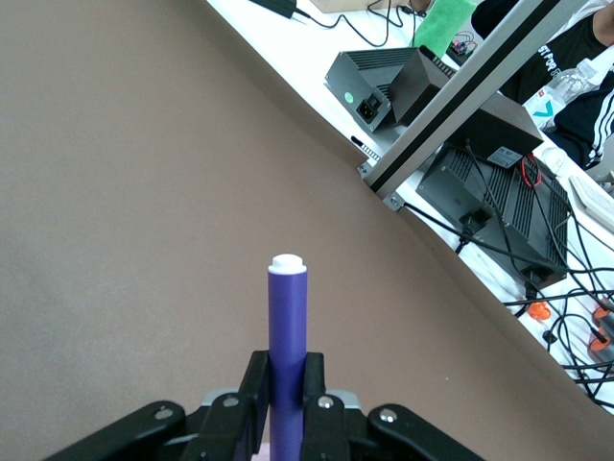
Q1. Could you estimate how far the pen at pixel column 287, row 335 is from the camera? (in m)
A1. 0.148

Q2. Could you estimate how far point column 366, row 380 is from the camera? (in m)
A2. 0.335

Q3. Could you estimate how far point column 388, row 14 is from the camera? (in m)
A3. 0.889

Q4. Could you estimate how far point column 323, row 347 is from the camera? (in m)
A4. 0.333

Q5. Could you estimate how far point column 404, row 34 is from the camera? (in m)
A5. 0.894

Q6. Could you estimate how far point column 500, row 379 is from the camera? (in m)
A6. 0.413

